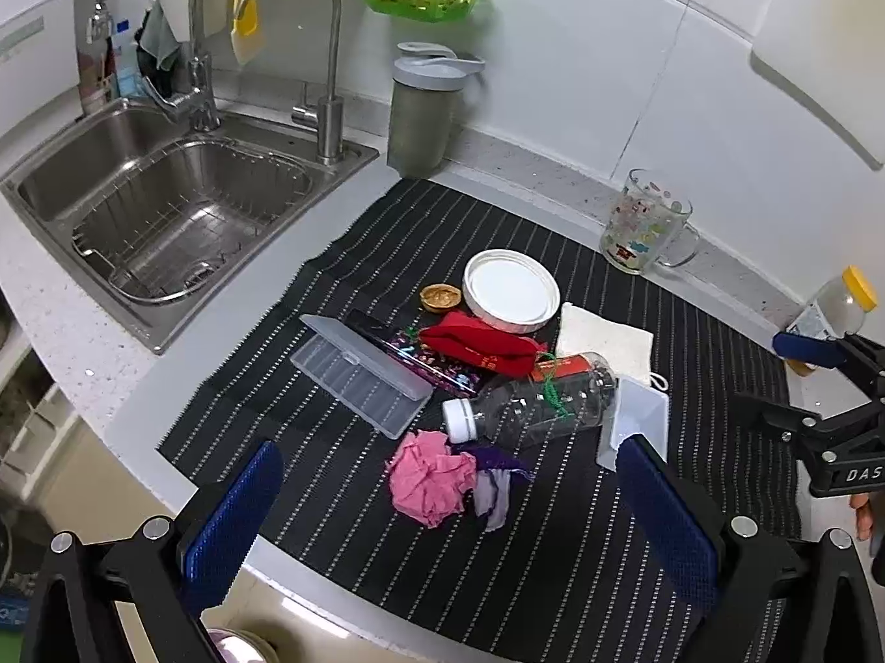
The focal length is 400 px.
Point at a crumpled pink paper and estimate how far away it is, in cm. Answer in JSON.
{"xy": [429, 486], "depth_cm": 24.1}
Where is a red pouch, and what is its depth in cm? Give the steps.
Location: (477, 341)
Edge pixels: (432, 325), (535, 367)
Size in pixels = √((535 − 432)² + (367 − 325)²) = 111 px
Physical size ≈ 8.0 cm
Depth = focal length × physical size ÷ size in pixels = 400 × 8.0 ÷ 111 = 28.8 cm
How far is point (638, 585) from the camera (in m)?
0.245
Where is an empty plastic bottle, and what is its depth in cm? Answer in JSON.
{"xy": [537, 401], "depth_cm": 26.7}
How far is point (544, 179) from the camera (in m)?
0.512
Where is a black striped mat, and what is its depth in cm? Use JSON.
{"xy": [576, 541], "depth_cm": 26.4}
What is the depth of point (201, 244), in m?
0.553
